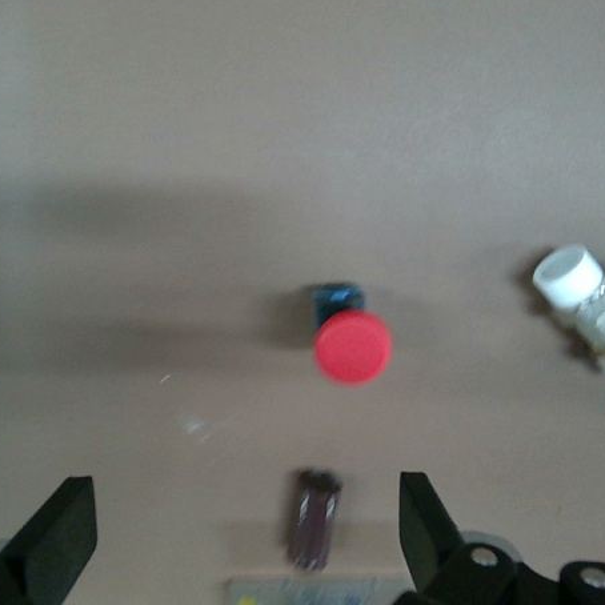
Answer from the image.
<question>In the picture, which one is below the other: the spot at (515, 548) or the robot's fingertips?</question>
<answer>the spot at (515, 548)</answer>
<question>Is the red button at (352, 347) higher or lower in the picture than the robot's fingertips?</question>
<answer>higher</answer>
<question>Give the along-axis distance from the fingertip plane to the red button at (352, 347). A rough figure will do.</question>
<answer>about 4 inches</answer>
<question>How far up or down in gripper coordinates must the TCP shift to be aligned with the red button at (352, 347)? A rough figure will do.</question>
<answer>1 inch up</answer>
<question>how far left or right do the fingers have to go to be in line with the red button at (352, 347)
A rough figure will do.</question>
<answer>2 inches to the right</answer>
